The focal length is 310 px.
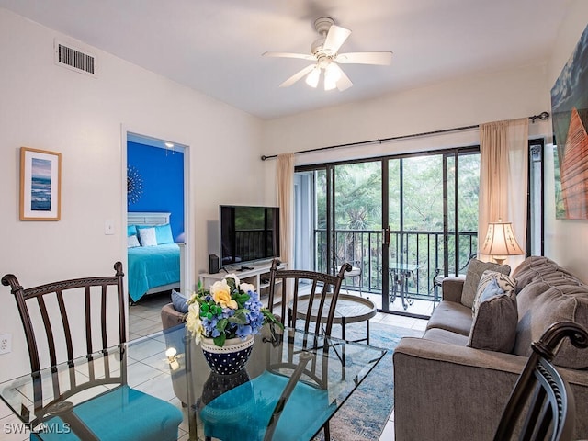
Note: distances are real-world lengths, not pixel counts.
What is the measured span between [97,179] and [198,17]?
5.19 ft

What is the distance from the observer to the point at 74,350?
2.57 metres

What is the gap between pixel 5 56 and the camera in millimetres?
2225

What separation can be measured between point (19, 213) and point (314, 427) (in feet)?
8.22

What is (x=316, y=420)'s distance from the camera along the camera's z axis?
109 cm

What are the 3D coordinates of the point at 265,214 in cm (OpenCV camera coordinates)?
(-40, -8, 434)

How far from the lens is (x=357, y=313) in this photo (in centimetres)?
255

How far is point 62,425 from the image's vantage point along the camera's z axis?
42.4 inches

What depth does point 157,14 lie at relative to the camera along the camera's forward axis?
229 cm

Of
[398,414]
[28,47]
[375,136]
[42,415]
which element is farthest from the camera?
[375,136]

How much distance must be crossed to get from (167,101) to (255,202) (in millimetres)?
1843

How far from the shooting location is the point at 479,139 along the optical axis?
3.32 metres

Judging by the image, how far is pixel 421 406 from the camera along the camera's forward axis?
1389 mm

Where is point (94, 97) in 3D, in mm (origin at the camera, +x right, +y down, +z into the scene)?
(-1738, -1067, 2729)

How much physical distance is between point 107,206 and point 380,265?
3.28 metres

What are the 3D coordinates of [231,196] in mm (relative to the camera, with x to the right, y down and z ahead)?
(-846, -327, 4219)

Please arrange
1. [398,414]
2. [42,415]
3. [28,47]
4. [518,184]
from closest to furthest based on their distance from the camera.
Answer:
[42,415] < [398,414] < [28,47] < [518,184]

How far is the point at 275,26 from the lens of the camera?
2438 mm

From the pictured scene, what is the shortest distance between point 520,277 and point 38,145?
12.4ft

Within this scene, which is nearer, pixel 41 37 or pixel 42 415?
pixel 42 415

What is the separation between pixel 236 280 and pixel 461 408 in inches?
43.3

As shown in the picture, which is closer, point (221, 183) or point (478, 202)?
point (478, 202)

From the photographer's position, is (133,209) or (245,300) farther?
(133,209)
